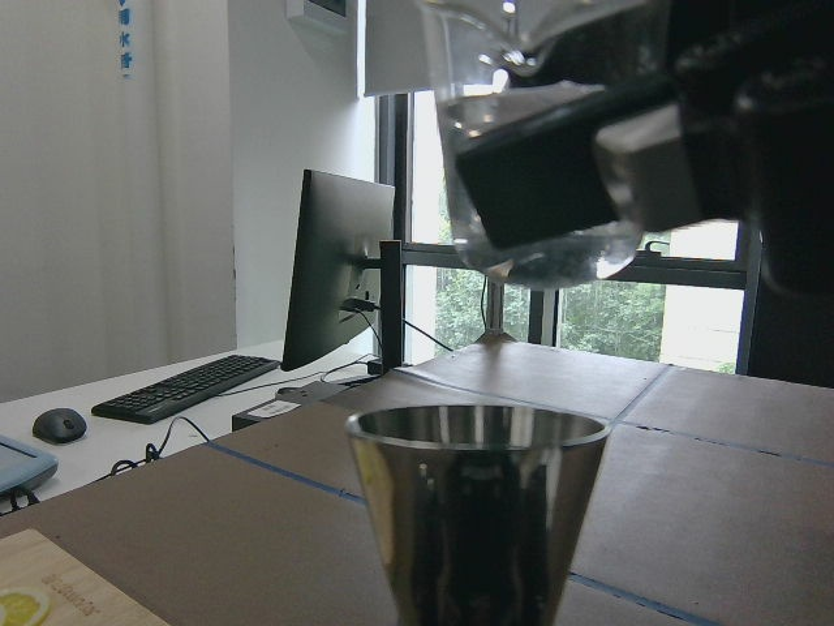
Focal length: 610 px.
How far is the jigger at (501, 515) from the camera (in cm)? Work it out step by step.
True span ≈ 8.0 cm
Opposite edges: (370, 515), (583, 515)
Apparent span = 583 − 370 = 213 px
Depth = focal length × true span / apparent span = 610 × 8.0 / 213 = 22.9 cm
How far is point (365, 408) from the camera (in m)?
0.902
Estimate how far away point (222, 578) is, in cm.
48.5
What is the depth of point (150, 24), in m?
2.309
